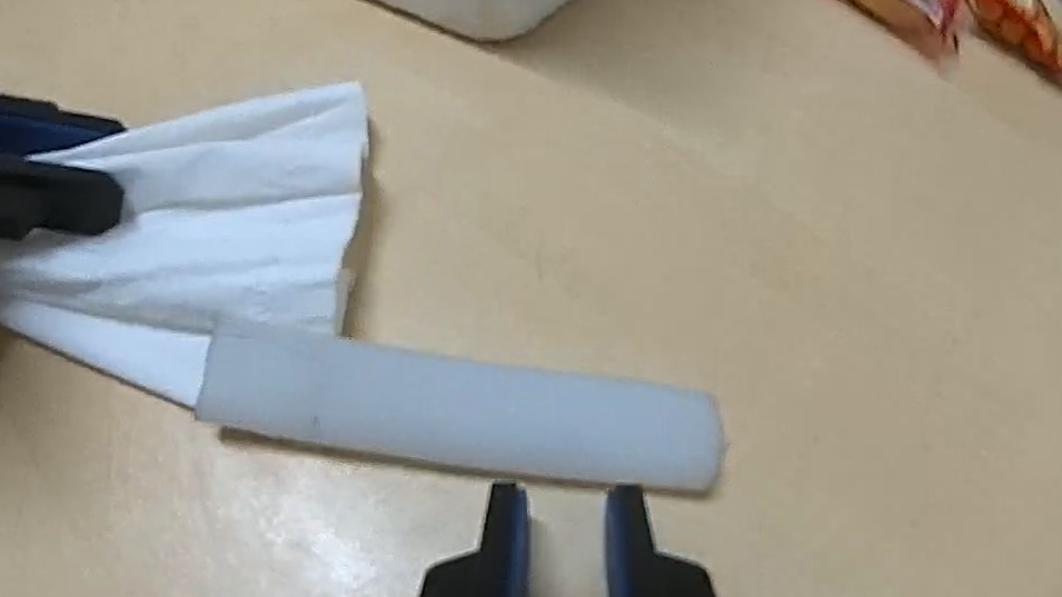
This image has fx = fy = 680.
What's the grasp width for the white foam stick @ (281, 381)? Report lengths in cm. about 2.1 cm
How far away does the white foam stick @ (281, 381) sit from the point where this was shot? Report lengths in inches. about 5.0 in
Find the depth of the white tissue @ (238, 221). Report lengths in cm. about 14.4 cm
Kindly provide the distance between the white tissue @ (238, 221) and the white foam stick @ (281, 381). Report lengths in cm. about 4.4 cm
